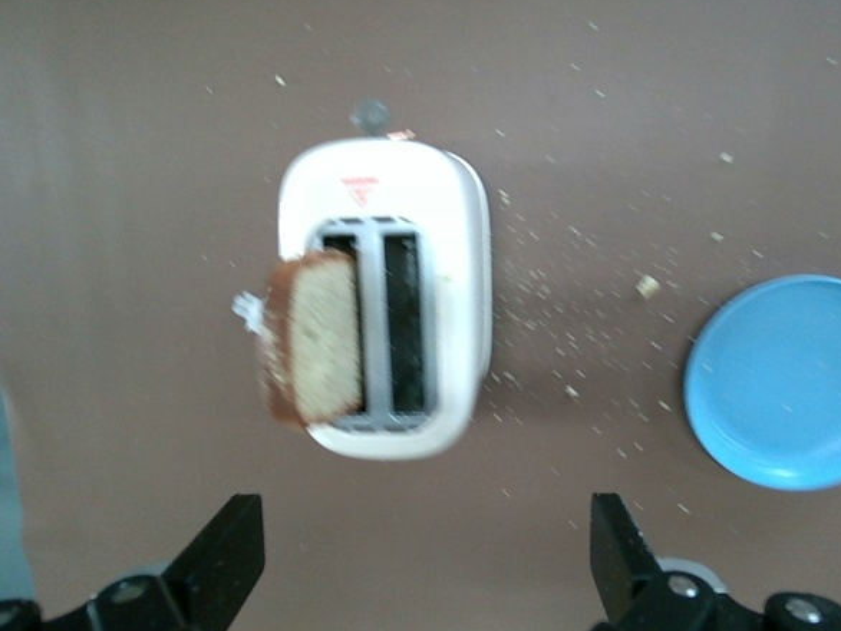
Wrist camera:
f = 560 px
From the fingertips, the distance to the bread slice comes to 18.0 cm.
